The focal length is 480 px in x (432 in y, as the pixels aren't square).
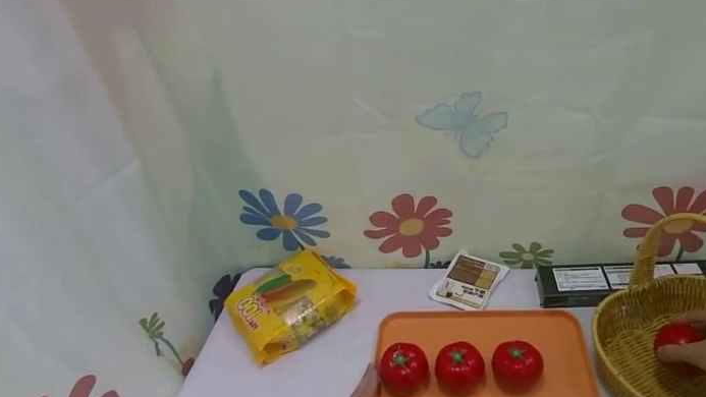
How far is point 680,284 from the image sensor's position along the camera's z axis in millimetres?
663

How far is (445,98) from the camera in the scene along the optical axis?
62.2cm

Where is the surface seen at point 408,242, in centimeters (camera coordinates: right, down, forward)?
(9.8, 8.4, 85.3)

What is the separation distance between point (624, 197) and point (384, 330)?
434 mm

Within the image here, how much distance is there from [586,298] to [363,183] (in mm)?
402

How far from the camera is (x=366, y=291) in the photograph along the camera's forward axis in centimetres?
86.0

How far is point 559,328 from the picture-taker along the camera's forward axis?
712mm

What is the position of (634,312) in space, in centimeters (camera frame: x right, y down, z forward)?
(41.0, 18.8, 67.4)

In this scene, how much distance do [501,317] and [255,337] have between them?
0.374 metres

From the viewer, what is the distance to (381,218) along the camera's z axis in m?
0.807

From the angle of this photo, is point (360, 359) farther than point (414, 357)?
Yes

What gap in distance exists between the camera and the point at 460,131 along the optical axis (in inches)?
26.11

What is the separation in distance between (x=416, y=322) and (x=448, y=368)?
0.414 ft

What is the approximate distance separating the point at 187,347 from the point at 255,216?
0.245m

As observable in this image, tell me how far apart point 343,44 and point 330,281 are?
1.387 feet

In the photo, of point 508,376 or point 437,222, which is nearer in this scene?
point 508,376

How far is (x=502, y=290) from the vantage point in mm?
798

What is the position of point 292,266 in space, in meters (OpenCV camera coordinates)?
(-0.095, 0.124, 0.857)

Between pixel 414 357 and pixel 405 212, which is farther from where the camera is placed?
pixel 405 212

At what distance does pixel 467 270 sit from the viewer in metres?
0.836

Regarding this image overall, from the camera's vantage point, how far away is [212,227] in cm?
87.4
